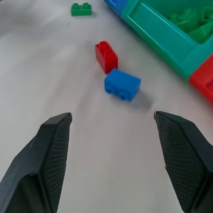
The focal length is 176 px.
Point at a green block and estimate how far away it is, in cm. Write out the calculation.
Position in the image: (81, 9)
Opposite edges: (71, 9), (91, 9)
Apparent span = 91 - 71 = 20 px
True span ≈ 3.1 cm
Depth = focal length · true span / apparent span = 176 · 3.1 / 20 = 27.3 cm
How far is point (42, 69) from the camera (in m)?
0.206
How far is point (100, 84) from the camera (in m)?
0.192
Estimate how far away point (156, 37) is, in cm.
18.2
